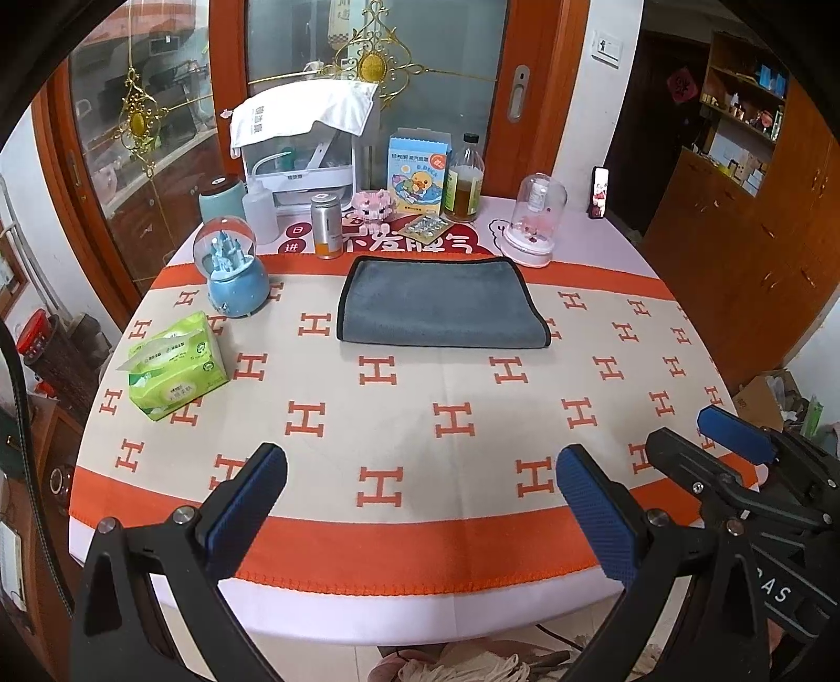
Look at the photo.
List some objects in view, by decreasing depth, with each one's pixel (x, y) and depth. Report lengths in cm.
1. pill blister pack: [425, 230]; 62.5 cm
2. brown liquid bottle: [462, 191]; 60.4 cm
3. blue cartoon duck box: [418, 161]; 57.8 cm
4. pink plush toy: [373, 208]; 56.9 cm
5. pink glass dome lamp: [529, 240]; 55.7 cm
6. gray folded towel: [487, 303]; 48.5 cm
7. teal cylindrical container: [222, 195]; 48.5 cm
8. silver beverage can: [326, 213]; 48.3 cm
9. white cloth: [291, 109]; 44.5 cm
10. blue snow globe: [224, 249]; 38.4 cm
11. green tissue pack: [182, 363]; 31.9 cm

